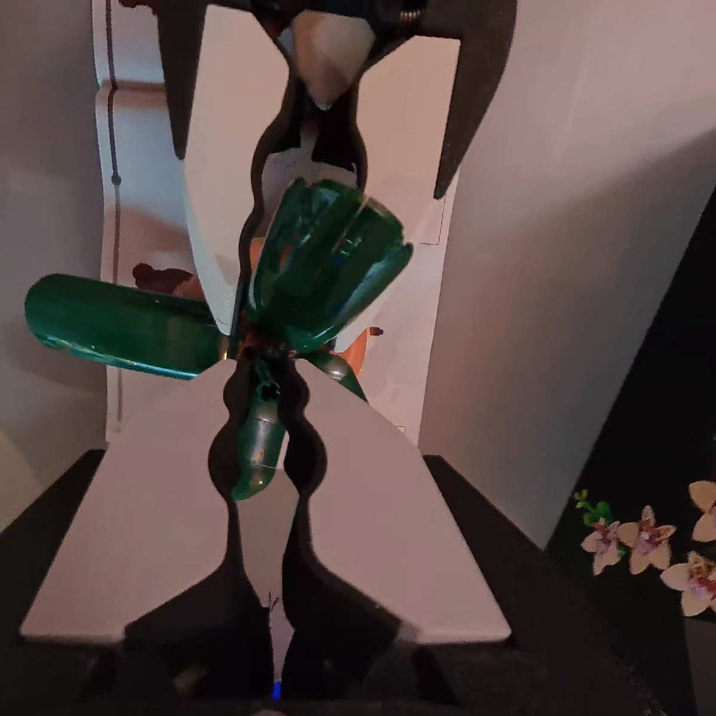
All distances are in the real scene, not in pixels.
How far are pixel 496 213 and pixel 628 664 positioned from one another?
0.229m

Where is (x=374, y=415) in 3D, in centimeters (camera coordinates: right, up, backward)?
(0.2, -1.3, -10.6)

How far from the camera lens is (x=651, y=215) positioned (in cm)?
28.9

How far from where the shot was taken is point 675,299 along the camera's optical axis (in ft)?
0.955

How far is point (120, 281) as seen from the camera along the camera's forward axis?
246 millimetres

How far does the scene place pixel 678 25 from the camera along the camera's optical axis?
10.68 inches

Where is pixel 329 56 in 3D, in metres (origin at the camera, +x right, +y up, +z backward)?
(-0.012, 0.094, -0.166)

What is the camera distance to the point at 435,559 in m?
0.073

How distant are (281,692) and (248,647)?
1.55 inches

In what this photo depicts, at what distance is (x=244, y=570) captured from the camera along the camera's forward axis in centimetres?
29.5

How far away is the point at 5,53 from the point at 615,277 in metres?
0.326

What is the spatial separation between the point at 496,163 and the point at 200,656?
0.326 metres

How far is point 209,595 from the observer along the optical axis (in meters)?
0.062

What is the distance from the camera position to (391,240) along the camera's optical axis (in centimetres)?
12.4

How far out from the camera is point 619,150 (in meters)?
0.279

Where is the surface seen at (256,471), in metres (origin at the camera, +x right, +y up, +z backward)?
(-0.039, -0.043, -0.171)
